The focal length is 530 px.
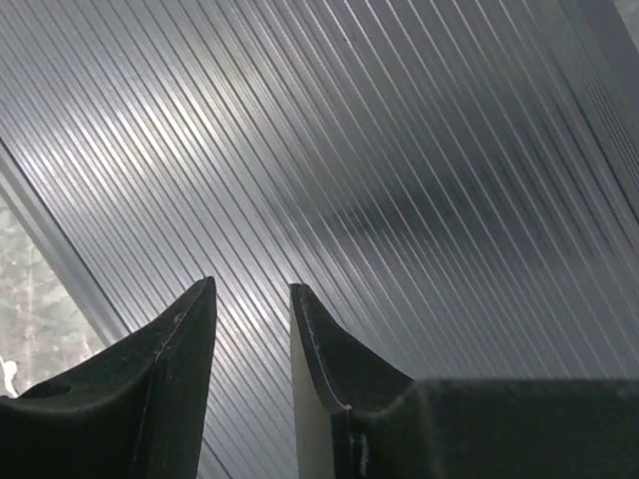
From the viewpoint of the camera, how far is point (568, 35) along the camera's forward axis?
0.15m

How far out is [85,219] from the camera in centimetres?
19.3

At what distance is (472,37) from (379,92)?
30mm

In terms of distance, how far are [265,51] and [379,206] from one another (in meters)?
0.06

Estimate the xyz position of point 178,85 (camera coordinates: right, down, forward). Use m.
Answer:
(-0.047, -0.051, 0.171)

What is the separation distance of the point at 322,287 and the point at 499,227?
0.201ft

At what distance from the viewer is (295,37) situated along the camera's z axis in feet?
0.53

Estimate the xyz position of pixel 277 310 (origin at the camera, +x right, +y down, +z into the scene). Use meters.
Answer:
(-0.016, 0.026, 0.192)

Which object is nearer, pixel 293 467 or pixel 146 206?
pixel 146 206

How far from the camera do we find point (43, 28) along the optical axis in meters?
0.17

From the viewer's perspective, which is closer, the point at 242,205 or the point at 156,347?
the point at 156,347

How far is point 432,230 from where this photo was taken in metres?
0.18

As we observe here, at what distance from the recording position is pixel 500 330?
7.37 inches

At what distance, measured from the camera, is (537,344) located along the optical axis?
0.618ft

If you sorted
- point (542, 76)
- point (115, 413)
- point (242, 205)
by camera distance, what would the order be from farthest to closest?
point (242, 205) > point (542, 76) > point (115, 413)

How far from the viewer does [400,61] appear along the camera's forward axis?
159 mm

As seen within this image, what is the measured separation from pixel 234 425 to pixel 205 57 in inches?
5.53

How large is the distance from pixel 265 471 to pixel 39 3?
0.20 meters

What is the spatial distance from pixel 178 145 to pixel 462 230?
0.325 ft

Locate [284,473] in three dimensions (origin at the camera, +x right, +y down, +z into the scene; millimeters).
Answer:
(-14, 94, 214)

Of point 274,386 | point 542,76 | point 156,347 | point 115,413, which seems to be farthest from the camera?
point 274,386

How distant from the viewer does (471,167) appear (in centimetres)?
16.8

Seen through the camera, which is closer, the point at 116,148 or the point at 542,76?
the point at 542,76
